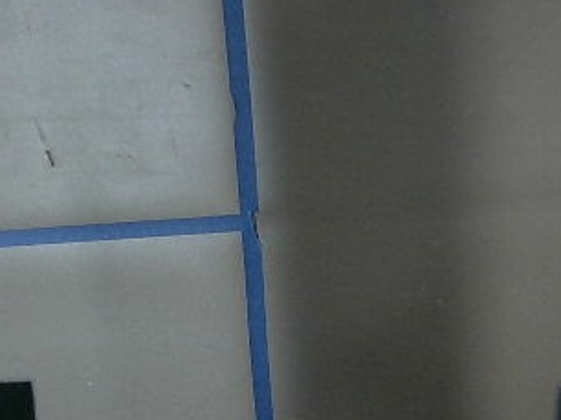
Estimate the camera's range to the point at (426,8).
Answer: 16.1 in.
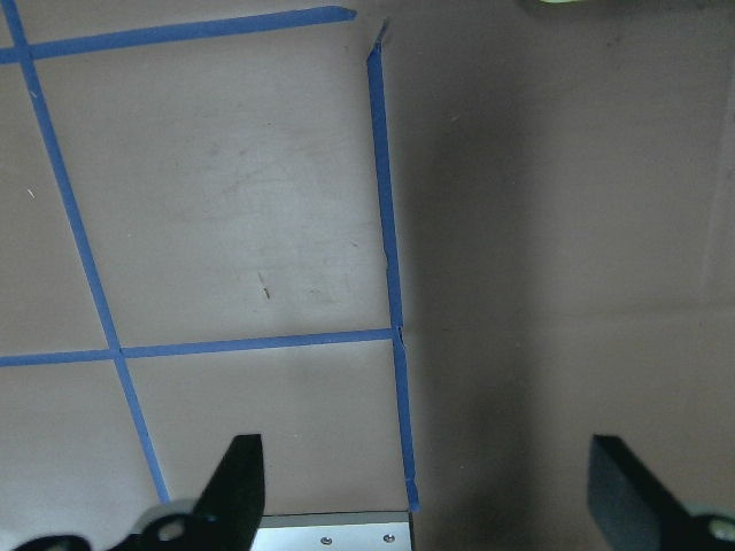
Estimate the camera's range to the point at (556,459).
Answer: 18.7 in.
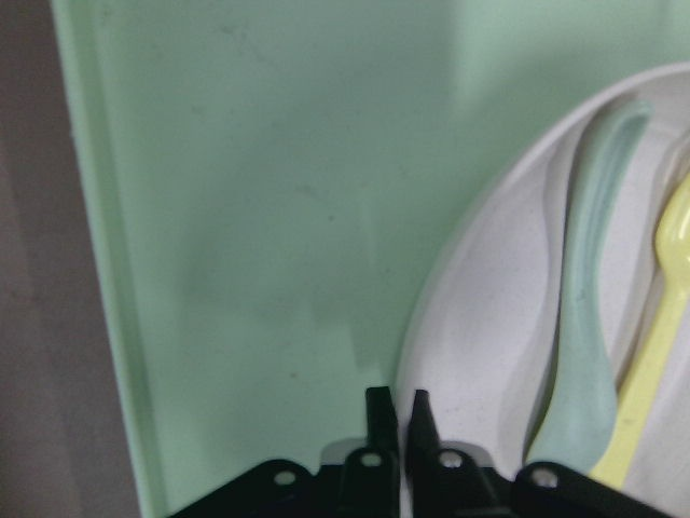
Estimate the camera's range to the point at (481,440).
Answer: 6.8 in.
